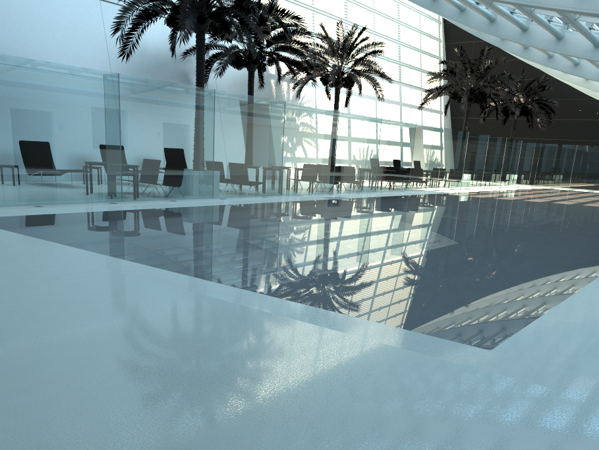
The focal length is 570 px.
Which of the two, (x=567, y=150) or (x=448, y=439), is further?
(x=567, y=150)

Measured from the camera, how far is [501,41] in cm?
2281

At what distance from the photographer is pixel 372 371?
355 cm

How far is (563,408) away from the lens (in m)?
3.15

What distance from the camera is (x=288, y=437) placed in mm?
2612

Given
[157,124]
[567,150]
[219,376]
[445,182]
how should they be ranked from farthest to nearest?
1. [567,150]
2. [445,182]
3. [157,124]
4. [219,376]

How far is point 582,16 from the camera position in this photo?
12.9 meters

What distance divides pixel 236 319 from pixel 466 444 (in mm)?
2311

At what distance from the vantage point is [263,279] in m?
6.25

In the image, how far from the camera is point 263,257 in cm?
759

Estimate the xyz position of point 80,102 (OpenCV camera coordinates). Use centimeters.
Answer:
(-439, -241, 1208)

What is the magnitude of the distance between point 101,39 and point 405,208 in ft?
38.2

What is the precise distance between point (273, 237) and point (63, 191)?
201 inches

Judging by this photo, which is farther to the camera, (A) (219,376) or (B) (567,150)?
(B) (567,150)

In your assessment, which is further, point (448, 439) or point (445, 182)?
point (445, 182)

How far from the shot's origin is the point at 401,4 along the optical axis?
3848 centimetres

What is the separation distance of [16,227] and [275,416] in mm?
7310

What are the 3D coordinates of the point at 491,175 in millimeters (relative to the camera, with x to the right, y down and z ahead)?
(10426, -2574, 32227)

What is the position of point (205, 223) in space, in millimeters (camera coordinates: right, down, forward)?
(-1708, -20, 10630)

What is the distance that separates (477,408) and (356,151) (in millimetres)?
18009

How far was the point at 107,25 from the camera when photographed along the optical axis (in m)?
20.5

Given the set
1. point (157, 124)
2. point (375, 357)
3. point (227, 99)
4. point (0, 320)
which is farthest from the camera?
point (227, 99)

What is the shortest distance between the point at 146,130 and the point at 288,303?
9.26 metres
